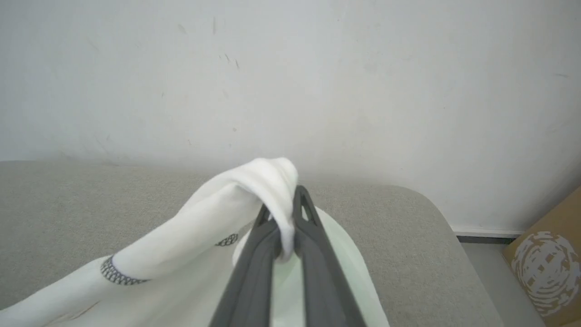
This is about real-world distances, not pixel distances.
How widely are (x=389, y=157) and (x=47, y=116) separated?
896 millimetres

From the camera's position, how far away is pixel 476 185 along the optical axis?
0.609 m

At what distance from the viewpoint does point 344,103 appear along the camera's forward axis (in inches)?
18.88

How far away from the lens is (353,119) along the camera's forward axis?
0.502 metres

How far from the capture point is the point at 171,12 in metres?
0.386

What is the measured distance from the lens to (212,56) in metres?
0.433

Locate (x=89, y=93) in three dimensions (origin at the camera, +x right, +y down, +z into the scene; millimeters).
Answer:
(-466, -161, 504)

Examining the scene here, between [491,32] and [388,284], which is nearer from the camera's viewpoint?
[388,284]

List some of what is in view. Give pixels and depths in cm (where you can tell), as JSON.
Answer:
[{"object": "brown cardboard box", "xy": [544, 268]}, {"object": "scuffed white wall", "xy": [317, 67], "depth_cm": 43.4}, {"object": "t-shirt", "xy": [181, 245]}]

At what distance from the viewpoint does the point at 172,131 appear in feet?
1.837

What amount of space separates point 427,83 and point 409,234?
0.965 ft

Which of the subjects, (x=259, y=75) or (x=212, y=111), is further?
(x=212, y=111)

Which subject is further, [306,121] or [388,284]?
[306,121]

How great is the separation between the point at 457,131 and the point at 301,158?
14.53 inches

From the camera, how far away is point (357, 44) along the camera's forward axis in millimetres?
402

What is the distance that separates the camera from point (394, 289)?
30.1 centimetres

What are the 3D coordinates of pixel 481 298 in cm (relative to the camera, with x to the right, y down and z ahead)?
(27.3, 19.3, 30.4)

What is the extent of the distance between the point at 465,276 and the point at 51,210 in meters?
0.682
